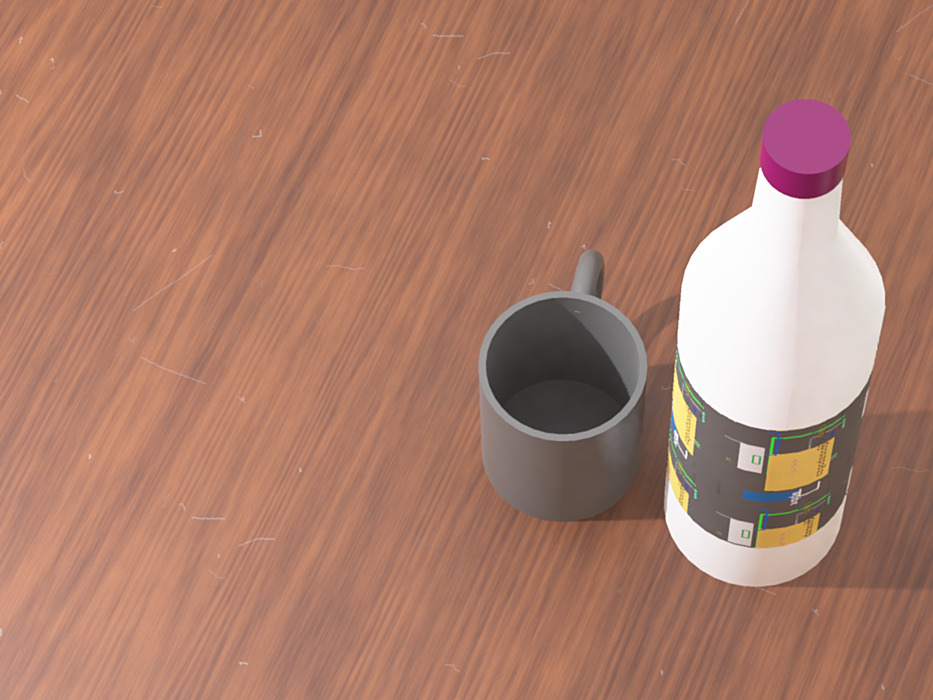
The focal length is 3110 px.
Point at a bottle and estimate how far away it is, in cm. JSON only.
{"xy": [774, 364], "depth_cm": 114.0}
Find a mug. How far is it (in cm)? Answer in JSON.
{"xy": [562, 390], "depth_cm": 135.1}
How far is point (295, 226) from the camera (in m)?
1.397
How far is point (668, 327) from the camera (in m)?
1.369
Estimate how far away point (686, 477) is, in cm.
125.6
